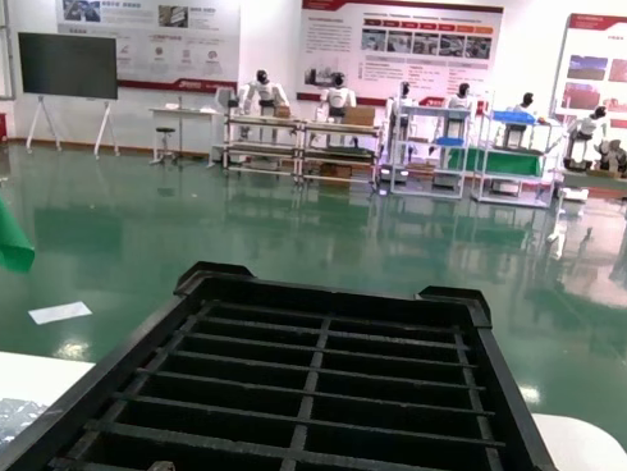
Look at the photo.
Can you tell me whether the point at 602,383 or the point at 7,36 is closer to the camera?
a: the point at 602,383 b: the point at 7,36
a
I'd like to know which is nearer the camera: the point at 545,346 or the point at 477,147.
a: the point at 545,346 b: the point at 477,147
a
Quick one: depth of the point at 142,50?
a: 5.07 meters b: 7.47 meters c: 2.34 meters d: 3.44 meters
b
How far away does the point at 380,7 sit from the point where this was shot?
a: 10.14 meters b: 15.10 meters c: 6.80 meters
c
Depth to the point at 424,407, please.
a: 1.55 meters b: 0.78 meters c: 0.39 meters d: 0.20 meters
c
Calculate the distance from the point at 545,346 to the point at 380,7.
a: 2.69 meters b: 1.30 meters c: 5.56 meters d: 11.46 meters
c
